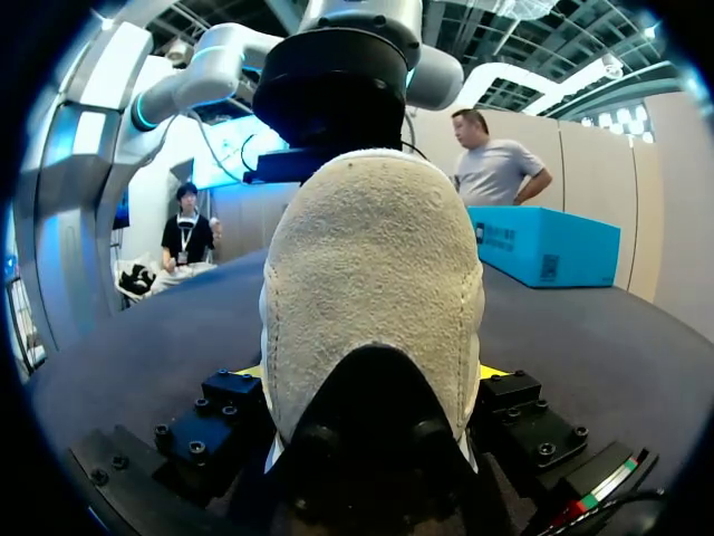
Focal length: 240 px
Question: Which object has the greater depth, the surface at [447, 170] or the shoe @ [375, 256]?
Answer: surface at [447, 170]

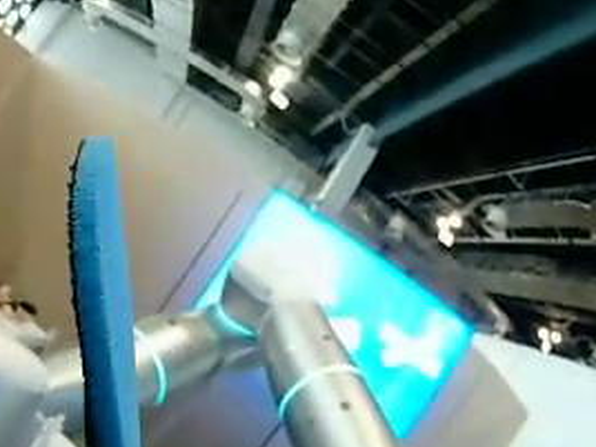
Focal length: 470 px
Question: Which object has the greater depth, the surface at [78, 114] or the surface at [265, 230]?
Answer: surface at [78, 114]

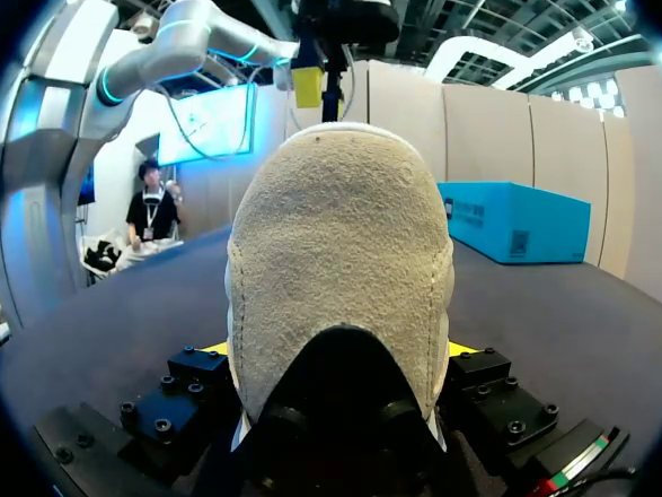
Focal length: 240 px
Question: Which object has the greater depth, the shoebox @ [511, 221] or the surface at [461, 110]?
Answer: surface at [461, 110]

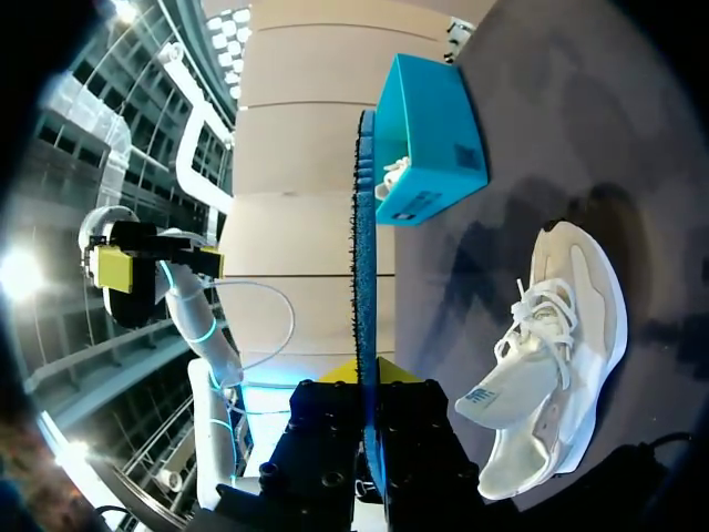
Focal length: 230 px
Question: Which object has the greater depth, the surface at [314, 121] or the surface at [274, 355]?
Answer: surface at [274, 355]

